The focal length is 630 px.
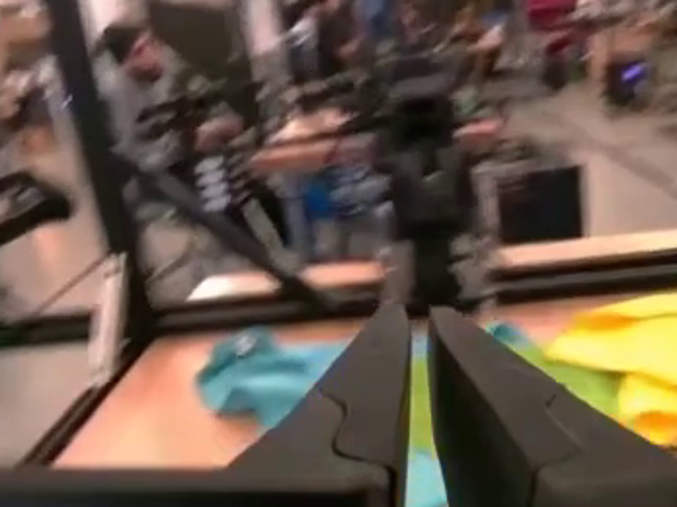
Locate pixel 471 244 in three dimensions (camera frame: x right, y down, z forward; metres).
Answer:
(0.151, -0.010, 0.711)

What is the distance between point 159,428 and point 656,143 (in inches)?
174.71

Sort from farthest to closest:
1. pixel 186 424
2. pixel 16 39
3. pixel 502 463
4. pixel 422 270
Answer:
pixel 16 39, pixel 422 270, pixel 186 424, pixel 502 463

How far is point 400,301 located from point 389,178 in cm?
21.1

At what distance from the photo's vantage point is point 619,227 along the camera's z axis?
2936 mm

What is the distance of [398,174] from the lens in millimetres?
545

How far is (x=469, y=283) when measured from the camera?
70.3cm

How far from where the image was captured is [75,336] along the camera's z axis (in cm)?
81.0

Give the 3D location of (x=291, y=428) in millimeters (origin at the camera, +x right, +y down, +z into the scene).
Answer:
(-5, 18, 66)

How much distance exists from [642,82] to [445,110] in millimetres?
5031

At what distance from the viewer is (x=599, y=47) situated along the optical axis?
479.5 centimetres

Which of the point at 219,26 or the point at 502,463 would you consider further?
the point at 219,26

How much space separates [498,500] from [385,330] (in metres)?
0.028

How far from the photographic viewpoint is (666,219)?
2.924 meters

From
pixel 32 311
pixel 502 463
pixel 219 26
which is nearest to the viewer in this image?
pixel 502 463

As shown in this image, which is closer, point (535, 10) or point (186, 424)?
point (186, 424)

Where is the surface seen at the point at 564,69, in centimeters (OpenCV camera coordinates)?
(179.3, -145.8, 486.5)

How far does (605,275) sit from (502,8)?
458.2 cm

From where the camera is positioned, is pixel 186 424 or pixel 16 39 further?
pixel 16 39

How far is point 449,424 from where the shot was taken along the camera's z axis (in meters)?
0.091

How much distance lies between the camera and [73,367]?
74.8 centimetres

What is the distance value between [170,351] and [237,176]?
76.37 inches

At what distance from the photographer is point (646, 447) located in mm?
60
